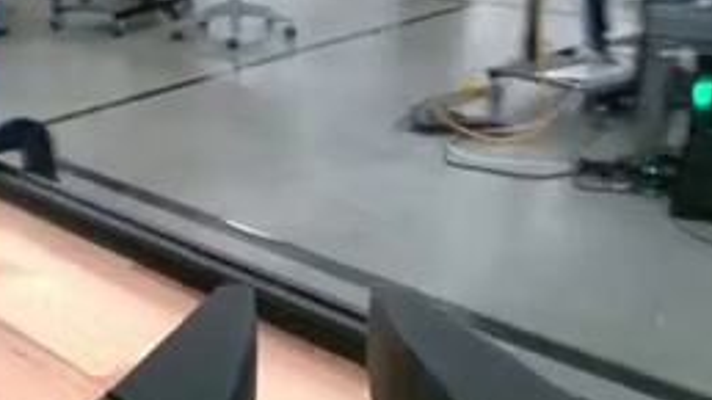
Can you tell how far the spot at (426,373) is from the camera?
Roughly 8.4 cm from the viewpoint.
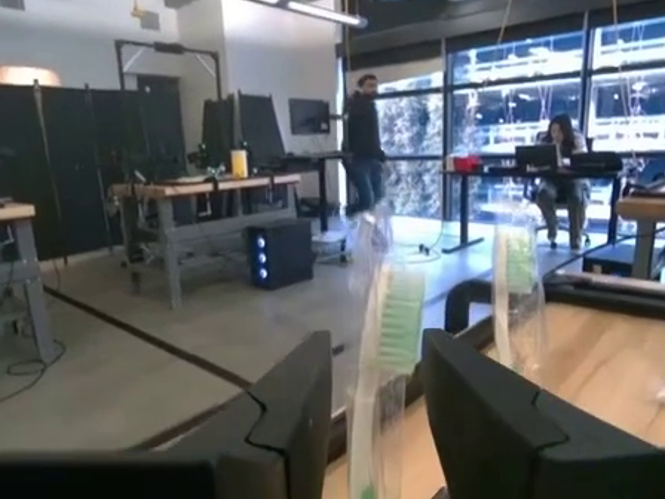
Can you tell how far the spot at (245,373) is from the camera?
Roughly 247.3 cm from the viewpoint.
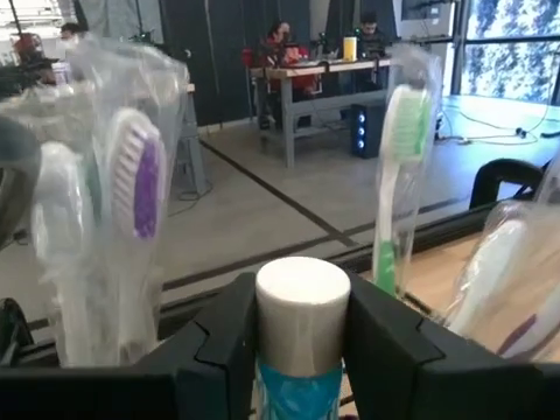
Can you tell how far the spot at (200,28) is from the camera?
Roughly 446.8 cm from the viewpoint.
